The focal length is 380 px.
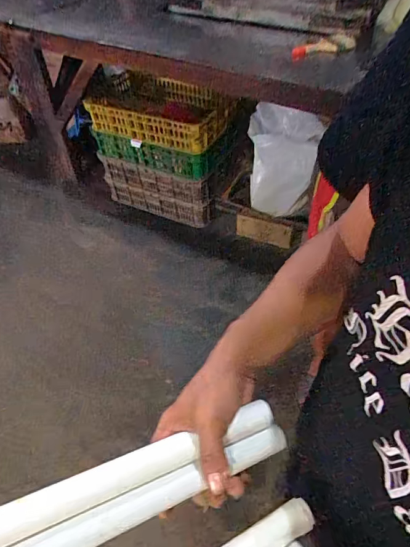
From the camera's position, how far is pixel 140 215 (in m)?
1.981

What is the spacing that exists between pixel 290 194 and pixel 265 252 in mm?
365

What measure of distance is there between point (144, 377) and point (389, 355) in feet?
4.207

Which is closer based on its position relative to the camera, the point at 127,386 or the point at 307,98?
the point at 307,98

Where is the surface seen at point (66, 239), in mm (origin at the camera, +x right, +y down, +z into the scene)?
(-658, -162, 1804)

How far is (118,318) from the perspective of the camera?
155.8 centimetres

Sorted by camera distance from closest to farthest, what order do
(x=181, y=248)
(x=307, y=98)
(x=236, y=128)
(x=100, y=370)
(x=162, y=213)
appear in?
(x=307, y=98), (x=100, y=370), (x=236, y=128), (x=181, y=248), (x=162, y=213)

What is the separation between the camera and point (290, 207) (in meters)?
1.410

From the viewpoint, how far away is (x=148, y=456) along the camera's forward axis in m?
0.325

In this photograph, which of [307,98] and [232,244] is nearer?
[307,98]

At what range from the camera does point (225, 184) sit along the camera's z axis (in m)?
1.754

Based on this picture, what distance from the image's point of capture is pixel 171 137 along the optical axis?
153.4cm

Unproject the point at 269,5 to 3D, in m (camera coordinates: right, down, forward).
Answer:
(0.224, -0.921, 1.311)

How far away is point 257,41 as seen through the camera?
123.4 cm

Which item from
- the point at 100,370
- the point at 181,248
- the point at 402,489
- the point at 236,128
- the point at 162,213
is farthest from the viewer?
the point at 162,213

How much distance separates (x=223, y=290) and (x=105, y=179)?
0.822 metres

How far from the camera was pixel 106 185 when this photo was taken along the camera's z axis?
1.896 meters

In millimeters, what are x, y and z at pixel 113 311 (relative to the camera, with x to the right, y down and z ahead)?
(-377, 158, 1568)

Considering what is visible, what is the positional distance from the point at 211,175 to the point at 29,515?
156.7cm

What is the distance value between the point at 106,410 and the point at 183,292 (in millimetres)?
557

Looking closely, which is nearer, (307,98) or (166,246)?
(307,98)

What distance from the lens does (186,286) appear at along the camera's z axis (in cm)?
166.1

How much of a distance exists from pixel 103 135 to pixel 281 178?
88.3 centimetres
